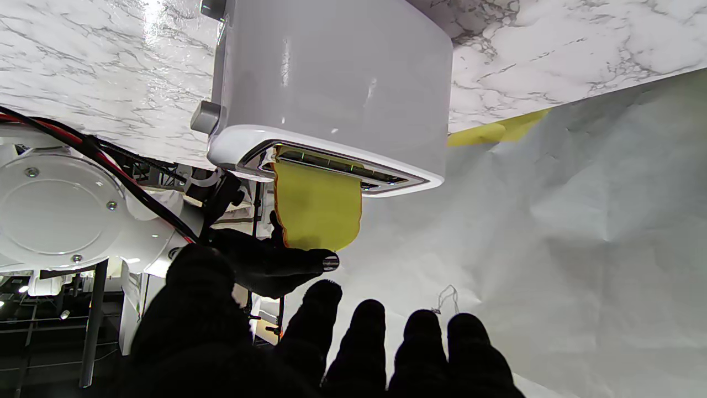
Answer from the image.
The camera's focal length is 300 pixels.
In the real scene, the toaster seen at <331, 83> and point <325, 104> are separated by seventeen millimetres, point to point.
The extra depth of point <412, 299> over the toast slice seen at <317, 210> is five hundred eighty-seven millimetres.
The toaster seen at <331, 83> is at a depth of two hundred nineteen millimetres.
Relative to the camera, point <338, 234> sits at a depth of two hundred ninety-eight millimetres.
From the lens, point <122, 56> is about four hundred one millimetres away.
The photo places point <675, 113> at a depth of five hundred seventy-four millimetres.
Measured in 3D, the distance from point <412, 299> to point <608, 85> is six hundred fifty-six millimetres.
